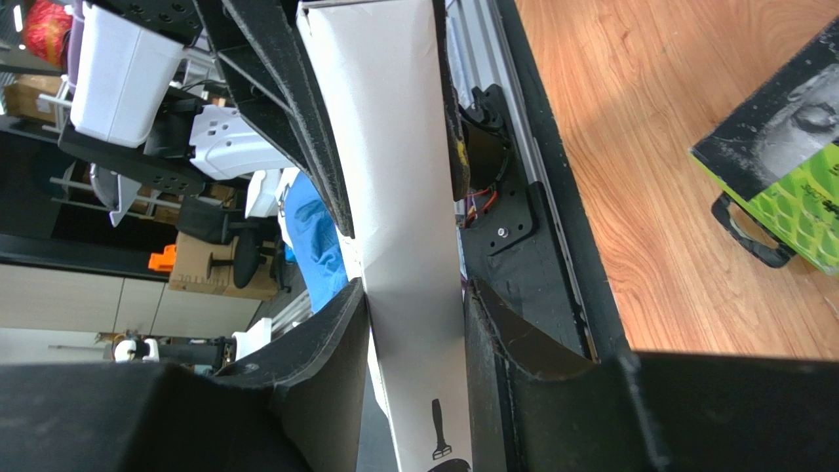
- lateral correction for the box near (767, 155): Right.
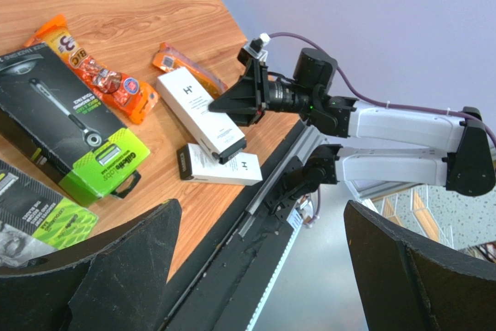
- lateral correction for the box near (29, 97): Left.
